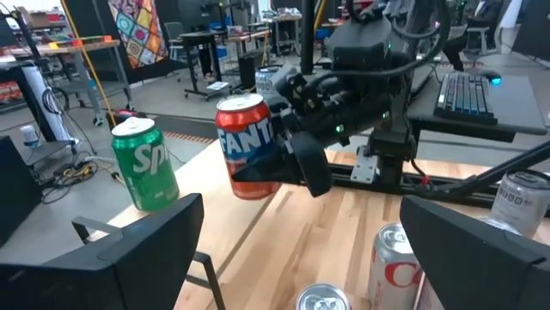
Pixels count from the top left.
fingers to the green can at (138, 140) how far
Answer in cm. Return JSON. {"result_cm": 30.4}
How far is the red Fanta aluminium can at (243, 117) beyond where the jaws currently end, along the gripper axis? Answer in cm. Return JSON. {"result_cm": 20.6}
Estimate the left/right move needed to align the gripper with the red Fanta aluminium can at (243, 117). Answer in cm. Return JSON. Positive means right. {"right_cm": -4.8}
